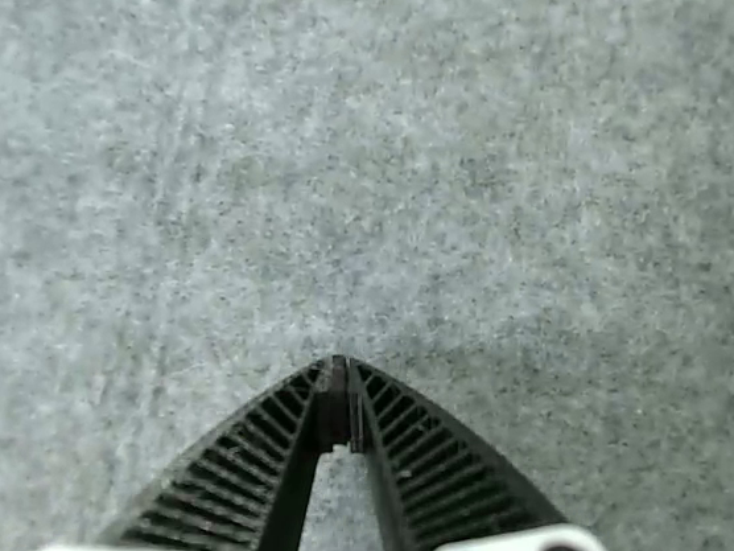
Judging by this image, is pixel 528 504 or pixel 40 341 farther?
pixel 40 341

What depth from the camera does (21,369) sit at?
125 mm

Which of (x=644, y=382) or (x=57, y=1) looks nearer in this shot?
(x=644, y=382)

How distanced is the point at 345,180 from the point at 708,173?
0.07m

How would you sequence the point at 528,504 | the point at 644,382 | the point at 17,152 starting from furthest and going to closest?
the point at 17,152 > the point at 644,382 > the point at 528,504

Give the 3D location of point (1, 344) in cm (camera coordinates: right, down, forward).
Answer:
(-7.6, 1.4, 12.6)

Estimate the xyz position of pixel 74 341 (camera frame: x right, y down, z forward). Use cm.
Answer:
(-6.0, 1.4, 12.4)

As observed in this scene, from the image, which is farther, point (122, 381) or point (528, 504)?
point (122, 381)

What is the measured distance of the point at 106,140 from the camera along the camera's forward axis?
126 mm

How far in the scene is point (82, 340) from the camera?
124mm

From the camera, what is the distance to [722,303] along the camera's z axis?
0.11 meters

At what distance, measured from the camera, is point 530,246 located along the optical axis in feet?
0.37

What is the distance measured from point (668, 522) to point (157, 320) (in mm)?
102

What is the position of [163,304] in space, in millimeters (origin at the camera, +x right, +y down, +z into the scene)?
(-41, 6, 122)

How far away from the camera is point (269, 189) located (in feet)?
0.40

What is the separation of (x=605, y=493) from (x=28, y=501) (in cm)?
11.3

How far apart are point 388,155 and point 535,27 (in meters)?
0.04

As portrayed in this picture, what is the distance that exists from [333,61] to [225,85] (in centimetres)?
2.3

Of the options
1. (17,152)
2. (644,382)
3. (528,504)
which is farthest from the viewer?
(17,152)

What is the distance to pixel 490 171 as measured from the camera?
0.377 ft

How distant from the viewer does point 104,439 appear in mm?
122

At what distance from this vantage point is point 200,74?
124 mm

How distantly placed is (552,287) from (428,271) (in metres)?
0.02
